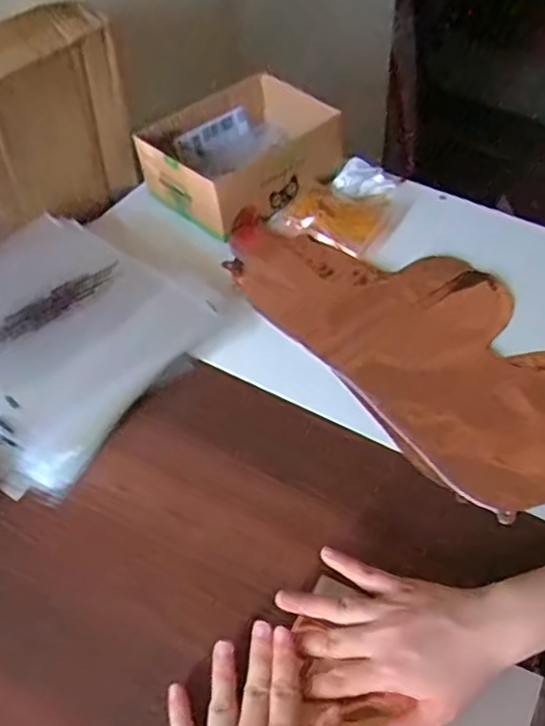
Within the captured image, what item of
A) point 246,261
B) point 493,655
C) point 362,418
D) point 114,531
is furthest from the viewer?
point 246,261

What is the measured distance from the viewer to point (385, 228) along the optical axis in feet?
2.272

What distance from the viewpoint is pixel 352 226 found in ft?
2.237

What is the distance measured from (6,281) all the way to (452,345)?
16.96 inches

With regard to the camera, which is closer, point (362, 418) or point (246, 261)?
point (362, 418)

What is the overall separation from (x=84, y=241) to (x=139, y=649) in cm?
40.5

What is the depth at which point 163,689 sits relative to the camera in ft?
1.299

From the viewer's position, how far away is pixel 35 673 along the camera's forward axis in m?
0.409

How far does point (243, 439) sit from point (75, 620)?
187 mm

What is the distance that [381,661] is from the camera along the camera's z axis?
1.209ft

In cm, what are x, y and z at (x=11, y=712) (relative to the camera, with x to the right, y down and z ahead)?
(-16.6, 22.4, 39.4)

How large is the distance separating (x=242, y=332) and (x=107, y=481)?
0.603 feet

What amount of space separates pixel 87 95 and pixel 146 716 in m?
0.547

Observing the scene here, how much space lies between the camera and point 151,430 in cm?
53.5

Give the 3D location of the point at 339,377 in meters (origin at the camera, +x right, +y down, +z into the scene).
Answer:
(0.061, 0.015, 0.566)

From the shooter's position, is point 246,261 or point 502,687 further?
point 246,261

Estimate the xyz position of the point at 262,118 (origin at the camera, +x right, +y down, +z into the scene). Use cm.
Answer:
(-0.8, -29.1, 82.1)

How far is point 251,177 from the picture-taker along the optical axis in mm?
694

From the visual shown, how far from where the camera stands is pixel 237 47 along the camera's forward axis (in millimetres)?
933

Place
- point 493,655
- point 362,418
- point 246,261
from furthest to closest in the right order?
point 246,261 > point 362,418 > point 493,655

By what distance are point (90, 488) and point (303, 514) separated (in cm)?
16.9

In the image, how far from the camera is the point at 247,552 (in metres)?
0.463

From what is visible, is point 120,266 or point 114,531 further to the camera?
point 120,266
